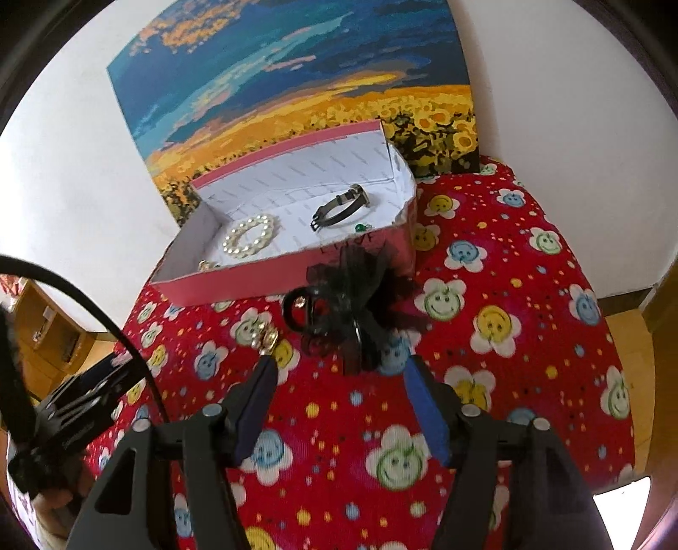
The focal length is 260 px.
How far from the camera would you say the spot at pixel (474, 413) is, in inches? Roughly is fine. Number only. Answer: 3
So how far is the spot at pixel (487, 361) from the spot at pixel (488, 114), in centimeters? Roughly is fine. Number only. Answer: 34
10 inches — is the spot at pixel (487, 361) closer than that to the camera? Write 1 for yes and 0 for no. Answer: 1
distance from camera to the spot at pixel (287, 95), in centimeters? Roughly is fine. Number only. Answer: 24
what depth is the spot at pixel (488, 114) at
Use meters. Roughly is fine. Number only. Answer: 0.26
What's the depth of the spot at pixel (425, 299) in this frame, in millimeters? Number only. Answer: 188
